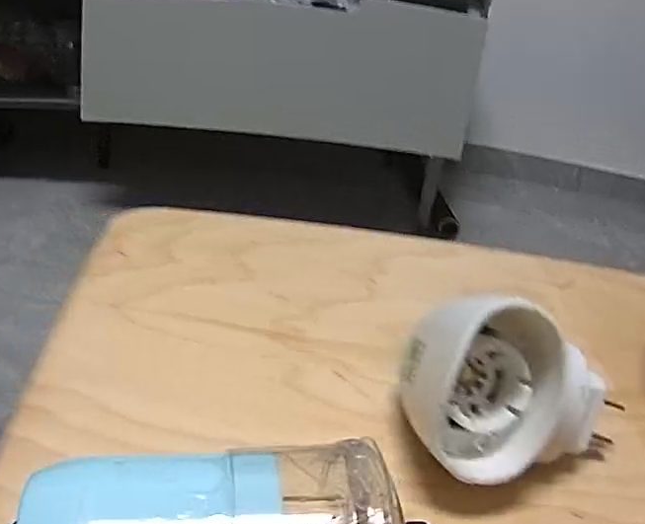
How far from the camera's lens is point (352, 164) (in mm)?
1542

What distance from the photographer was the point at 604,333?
0.329 meters

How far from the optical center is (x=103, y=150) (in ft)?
4.424

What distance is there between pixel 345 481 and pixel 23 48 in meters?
1.213

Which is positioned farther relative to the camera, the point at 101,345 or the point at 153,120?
the point at 153,120

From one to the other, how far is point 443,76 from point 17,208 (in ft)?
2.351

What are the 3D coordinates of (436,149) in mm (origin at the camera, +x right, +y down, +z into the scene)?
(177, -176, 1133)

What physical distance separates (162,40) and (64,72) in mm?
271

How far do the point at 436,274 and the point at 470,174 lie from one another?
1315 mm

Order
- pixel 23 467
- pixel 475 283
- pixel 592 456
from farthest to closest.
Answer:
pixel 475 283 > pixel 592 456 > pixel 23 467

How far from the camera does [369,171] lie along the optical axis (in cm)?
151.4

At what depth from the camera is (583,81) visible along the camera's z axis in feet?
5.069

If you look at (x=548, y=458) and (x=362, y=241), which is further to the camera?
(x=362, y=241)

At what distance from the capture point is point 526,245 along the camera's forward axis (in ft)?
4.443

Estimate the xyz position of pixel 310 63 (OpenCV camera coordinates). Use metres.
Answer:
(-0.012, -0.289, 1.051)

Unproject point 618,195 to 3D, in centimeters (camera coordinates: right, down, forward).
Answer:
(70.9, -17.4, 166.9)

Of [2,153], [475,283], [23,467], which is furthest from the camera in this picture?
[2,153]

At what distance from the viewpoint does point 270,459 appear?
13.6 centimetres

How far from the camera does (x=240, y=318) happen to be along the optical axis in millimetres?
288

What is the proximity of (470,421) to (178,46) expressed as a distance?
91.6 centimetres

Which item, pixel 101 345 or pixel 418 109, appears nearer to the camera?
pixel 101 345

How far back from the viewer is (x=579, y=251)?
1380 mm

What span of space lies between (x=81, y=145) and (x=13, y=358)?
2.251 feet
